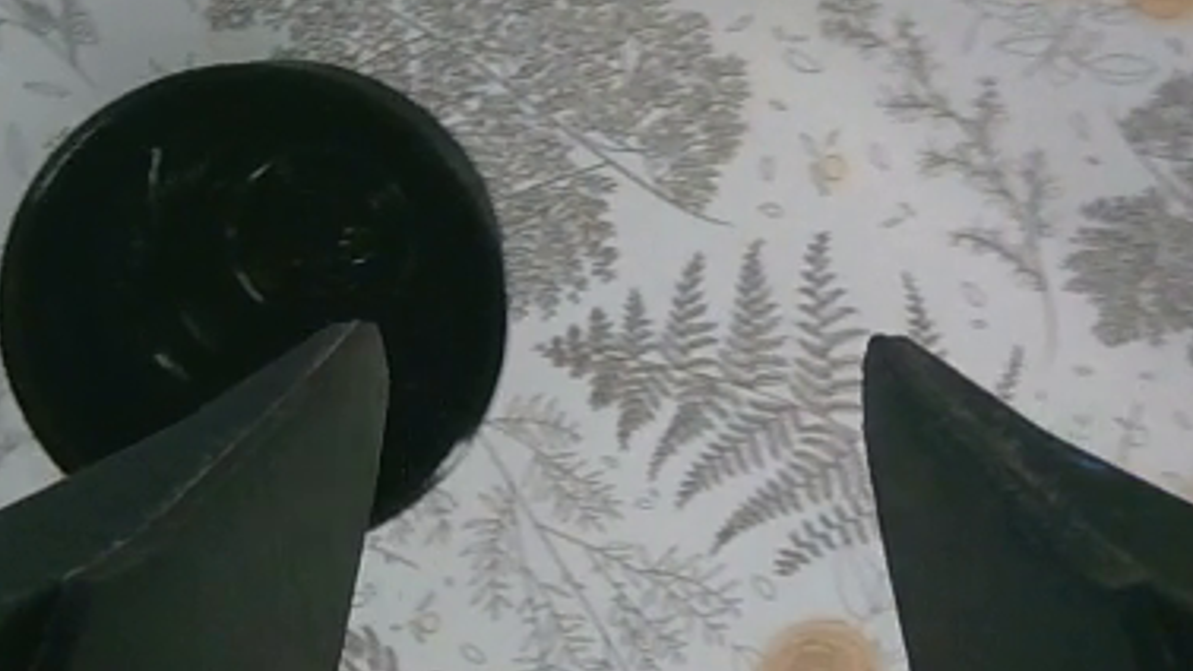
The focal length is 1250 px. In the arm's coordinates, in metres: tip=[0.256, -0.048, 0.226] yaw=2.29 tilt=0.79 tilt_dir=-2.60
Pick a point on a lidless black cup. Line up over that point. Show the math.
Lidless black cup: pixel (143, 226)
Spot straight below the gripper: (503, 203)
Gap right in the image: about -0.079 m
Gap up in the image: about 0.004 m
Image right, in the arm's axes = (cos(yaw), sin(yaw)) = (cos(2.29), sin(2.29)) = (-0.659, 0.752)
Image up, in the arm's axes = (-sin(yaw), cos(yaw)) = (-0.752, -0.659)
Move = gap right * image right + gap up * image up = -0.079 * (-0.659, 0.752) + 0.004 * (-0.752, -0.659) = (0.049, -0.062) m
Target = tip + move = (0.256, -0.048) + (0.049, -0.062) = (0.305, -0.110) m
Length of the move = sqrt(0.049^2 + (-0.062)^2) = 0.079 m
Already lined up (within 0.02 m)? 0.079 >= 0.02, so no
